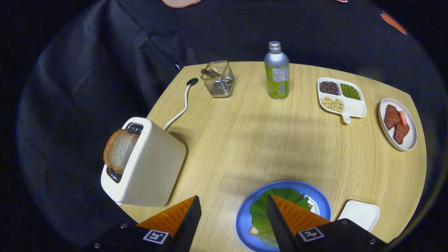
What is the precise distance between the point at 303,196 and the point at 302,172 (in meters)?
0.067

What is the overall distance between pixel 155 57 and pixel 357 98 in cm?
112.1

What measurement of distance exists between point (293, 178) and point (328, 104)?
0.263 metres

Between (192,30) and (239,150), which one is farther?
(192,30)

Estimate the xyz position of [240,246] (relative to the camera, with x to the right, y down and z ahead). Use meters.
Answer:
(0.032, 0.316, 0.231)

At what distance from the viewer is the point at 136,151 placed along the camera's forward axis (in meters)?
0.265

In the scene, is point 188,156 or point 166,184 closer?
point 166,184

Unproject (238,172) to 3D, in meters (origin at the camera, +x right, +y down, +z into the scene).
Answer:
(0.035, 0.130, 0.348)

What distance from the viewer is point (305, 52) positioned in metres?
0.498

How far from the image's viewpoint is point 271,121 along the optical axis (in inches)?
15.80

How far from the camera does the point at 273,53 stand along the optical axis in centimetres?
29.9

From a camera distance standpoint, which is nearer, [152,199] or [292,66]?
[152,199]

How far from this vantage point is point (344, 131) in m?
0.309

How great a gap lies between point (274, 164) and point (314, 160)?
0.098 m

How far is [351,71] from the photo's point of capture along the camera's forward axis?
43.4 cm

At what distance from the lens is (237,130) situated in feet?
1.377

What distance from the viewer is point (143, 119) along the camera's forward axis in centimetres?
31.4
